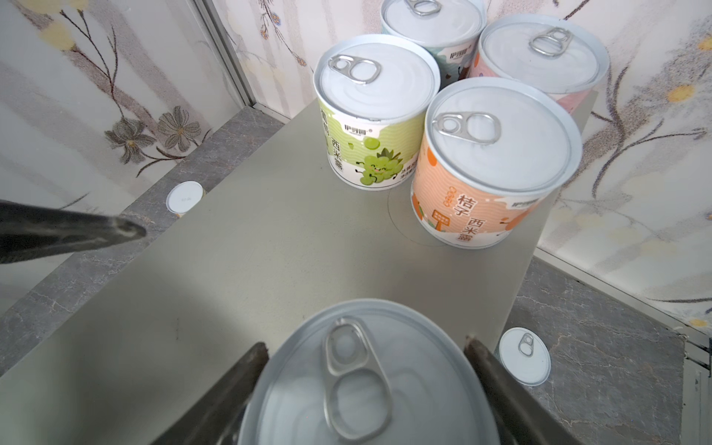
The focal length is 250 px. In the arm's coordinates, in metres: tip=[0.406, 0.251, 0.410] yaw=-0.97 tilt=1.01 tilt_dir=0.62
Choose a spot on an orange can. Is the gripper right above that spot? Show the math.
Orange can: at (500, 147)
Going straight down, the gripper lands at: (362, 357)
Error right in the picture ≈ 0.069 m
Error up in the picture ≈ 0.085 m
Picture right, in the arm's axes = (cos(yaw), sin(yaw)) = (cos(-0.97), sin(-0.97)) = (0.565, -0.825)
Picture up, in the arm's axes = (-sin(yaw), cos(yaw)) = (0.825, 0.565)
Move = error right · picture right + error up · picture up = 0.069 · (0.565, -0.825) + 0.085 · (0.825, 0.565) = (0.109, -0.009) m
Target = tip + move = (0.406, 0.251) + (0.109, -0.009) = (0.515, 0.242) m
Length of the move = √(0.109² + (-0.009)²) = 0.109 m
Lined up (within 0.02 m)? 0.109 ≥ 0.02, so no
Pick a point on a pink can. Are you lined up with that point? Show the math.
Pink can: at (537, 50)
Going straight down, the gripper lands at: (362, 357)
Error right in the picture ≈ 0.111 m
Error up in the picture ≈ 0.159 m
Picture right, in the arm's axes = (cos(yaw), sin(yaw)) = (cos(-0.97), sin(-0.97)) = (0.565, -0.825)
Picture up, in the arm's axes = (-sin(yaw), cos(yaw)) = (0.825, 0.565)
Move = error right · picture right + error up · picture up = 0.111 · (0.565, -0.825) + 0.159 · (0.825, 0.565) = (0.194, -0.002) m
Target = tip + move = (0.406, 0.251) + (0.194, -0.002) = (0.600, 0.249) m
Length of the move = √(0.194² + (-0.002)²) = 0.194 m
Lined up (within 0.02 m)? 0.194 ≥ 0.02, so no
